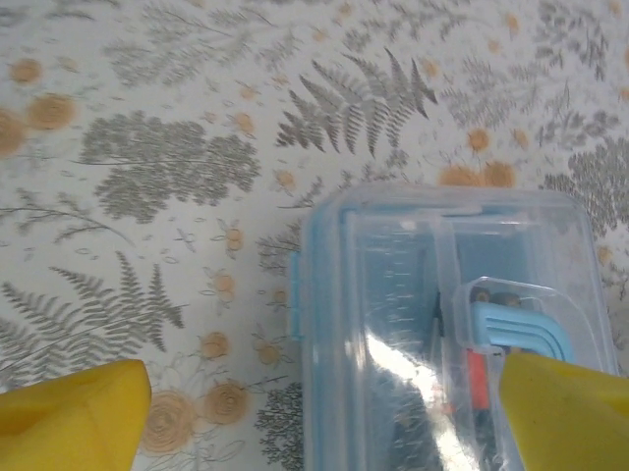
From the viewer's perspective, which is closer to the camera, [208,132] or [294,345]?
[294,345]

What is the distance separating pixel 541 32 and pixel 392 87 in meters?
0.189

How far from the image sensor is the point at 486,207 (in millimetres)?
229

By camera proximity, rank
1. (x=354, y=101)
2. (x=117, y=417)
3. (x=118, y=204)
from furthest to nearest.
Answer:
(x=354, y=101)
(x=118, y=204)
(x=117, y=417)

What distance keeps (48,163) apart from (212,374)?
194 mm

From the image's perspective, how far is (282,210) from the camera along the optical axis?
0.300 m

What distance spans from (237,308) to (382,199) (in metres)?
0.135

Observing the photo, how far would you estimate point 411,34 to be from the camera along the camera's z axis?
36.3 centimetres

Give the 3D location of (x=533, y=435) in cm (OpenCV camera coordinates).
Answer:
(4.6, 4.3, 8.2)

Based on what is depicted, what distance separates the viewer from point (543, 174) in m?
0.355

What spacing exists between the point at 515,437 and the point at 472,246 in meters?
0.150

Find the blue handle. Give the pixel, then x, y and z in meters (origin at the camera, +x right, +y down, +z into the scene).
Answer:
(521, 339), at (0.096, 0.049, 0.179)

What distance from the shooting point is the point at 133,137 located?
0.291 m

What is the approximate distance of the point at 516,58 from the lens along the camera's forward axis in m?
0.381

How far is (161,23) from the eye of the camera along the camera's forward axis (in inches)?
12.50

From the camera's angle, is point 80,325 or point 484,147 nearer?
point 80,325

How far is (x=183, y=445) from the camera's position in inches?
9.91

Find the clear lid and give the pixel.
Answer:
(393, 294)

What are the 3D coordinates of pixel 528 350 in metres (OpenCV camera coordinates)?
(0.100, 0.055, 0.181)
